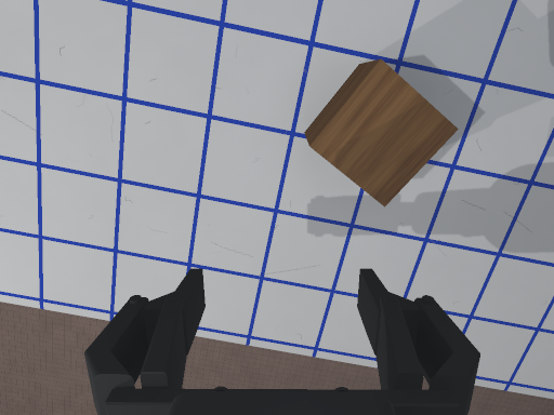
depth from camera for the surface at [238, 384] 111.0 centimetres from the camera.
Need depth of the surface at [341, 226] from the camera. Around 26.3 centimetres.
How far is the surface at [10, 93] from where the picture was taken? Maybe 23.7 centimetres.
How much is the distance from the surface at [238, 384] to the block at [379, 131]? Roughly 110.4 centimetres.
